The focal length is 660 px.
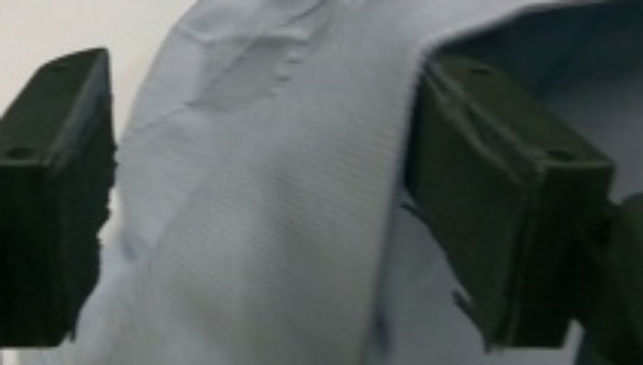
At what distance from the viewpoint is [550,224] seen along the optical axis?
81mm

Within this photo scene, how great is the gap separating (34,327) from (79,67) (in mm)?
41

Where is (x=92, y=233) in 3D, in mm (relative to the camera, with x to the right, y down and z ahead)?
(-33, 7, 91)

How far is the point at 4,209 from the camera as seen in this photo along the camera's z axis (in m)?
0.073

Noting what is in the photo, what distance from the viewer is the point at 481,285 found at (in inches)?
3.59

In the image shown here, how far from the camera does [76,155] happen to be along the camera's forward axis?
81 millimetres

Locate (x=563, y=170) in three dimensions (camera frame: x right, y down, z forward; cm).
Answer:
(2.6, -0.2, 7.8)

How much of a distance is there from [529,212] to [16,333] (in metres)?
0.064

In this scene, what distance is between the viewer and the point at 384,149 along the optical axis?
0.341ft

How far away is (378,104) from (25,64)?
0.356 meters

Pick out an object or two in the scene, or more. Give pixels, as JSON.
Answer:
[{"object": "cloth", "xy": [303, 140]}]

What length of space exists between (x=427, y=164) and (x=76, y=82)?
0.177 ft

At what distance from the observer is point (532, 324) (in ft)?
0.286

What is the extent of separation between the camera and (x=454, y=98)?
0.096 m

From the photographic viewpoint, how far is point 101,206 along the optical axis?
96 mm
